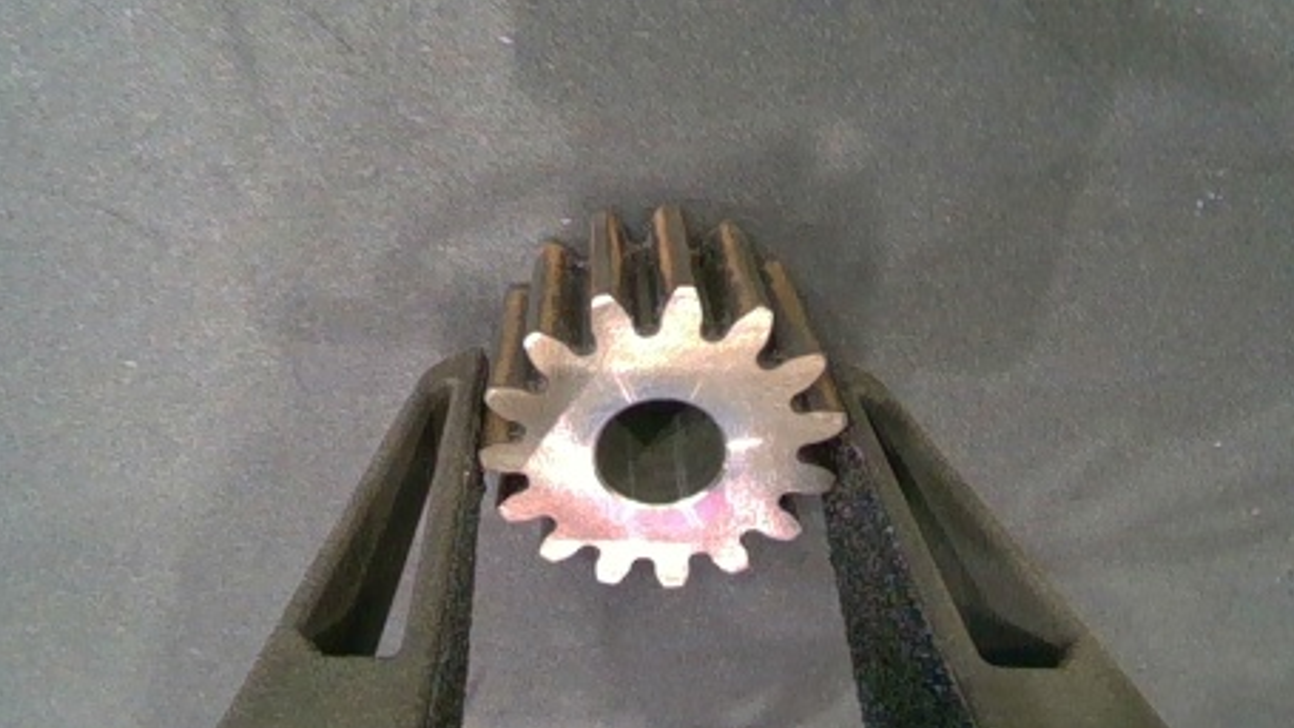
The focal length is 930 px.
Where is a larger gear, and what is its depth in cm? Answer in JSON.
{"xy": [661, 396], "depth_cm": 10.5}
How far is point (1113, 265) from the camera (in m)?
0.120
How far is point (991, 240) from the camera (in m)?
0.118
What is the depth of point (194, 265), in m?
0.124
